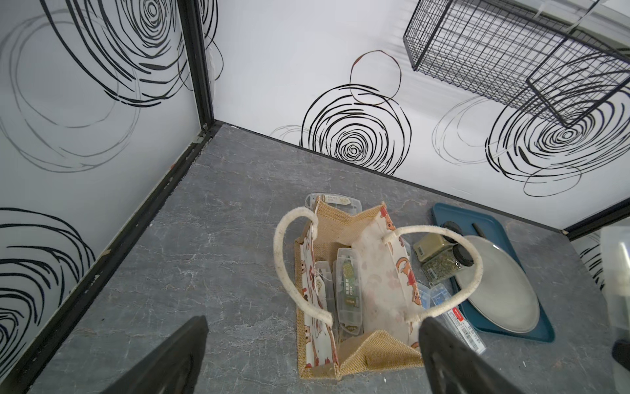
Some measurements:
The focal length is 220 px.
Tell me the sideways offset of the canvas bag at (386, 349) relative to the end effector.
9.0 cm right

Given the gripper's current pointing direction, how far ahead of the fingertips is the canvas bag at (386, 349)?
10.1 cm

